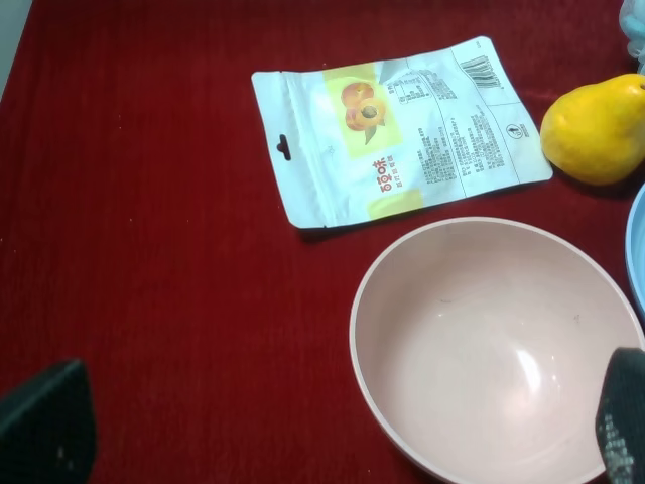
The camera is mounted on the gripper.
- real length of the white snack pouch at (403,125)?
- 0.201 m
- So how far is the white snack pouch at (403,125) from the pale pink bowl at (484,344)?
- 0.170 m
